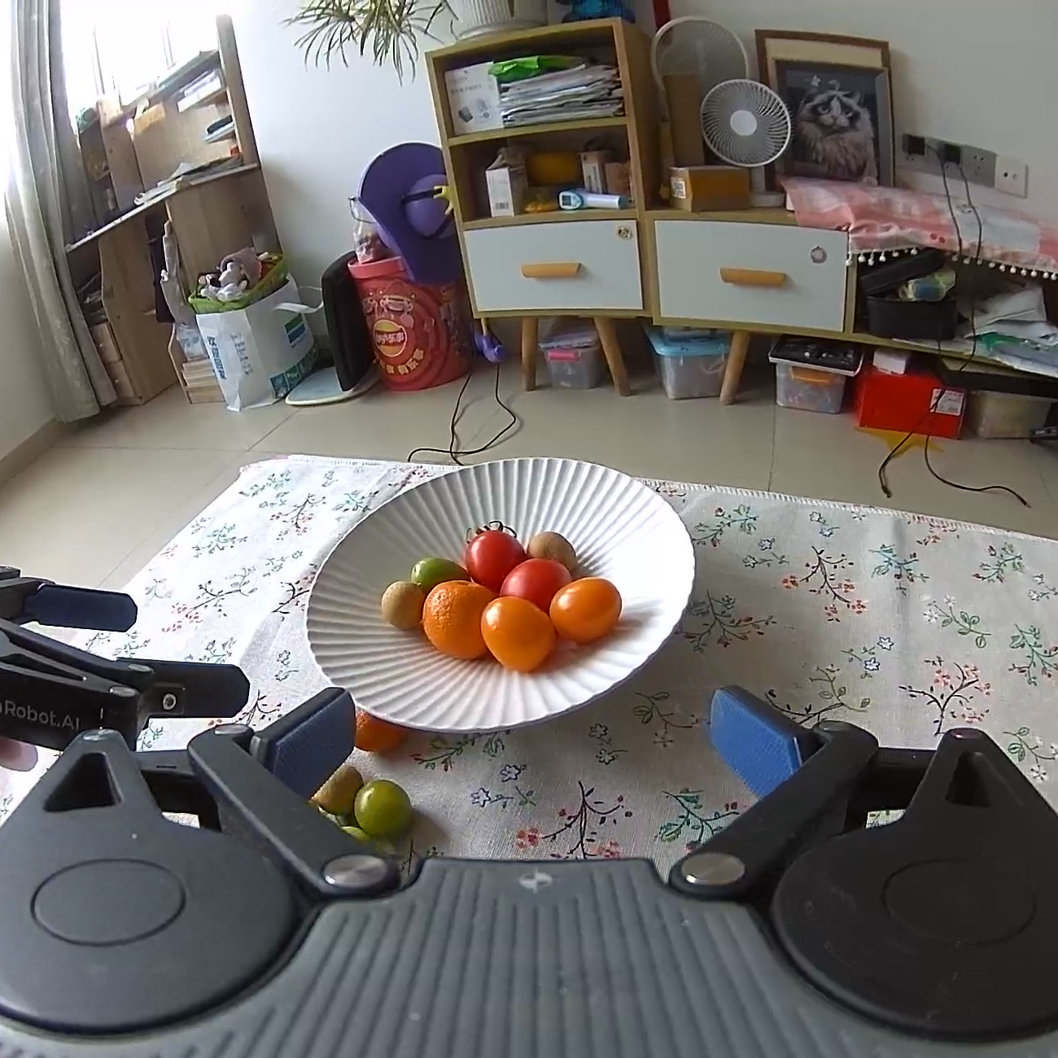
width of the orange cherry tomato at (585,608)? A rough figure will do. It measures about 0.03 m.
how far the orange cherry tomato at (585,608) from the white ribbed plate at (626,534)
A rough figure will do. Roughly 0.08 m.
Could you check which is nearer to the camera, the green fruit at (382,810) or the orange cherry tomato at (585,608)? The green fruit is closer to the camera.
distance from camera to the white ribbed plate? A rough figure will do. 0.34 m.
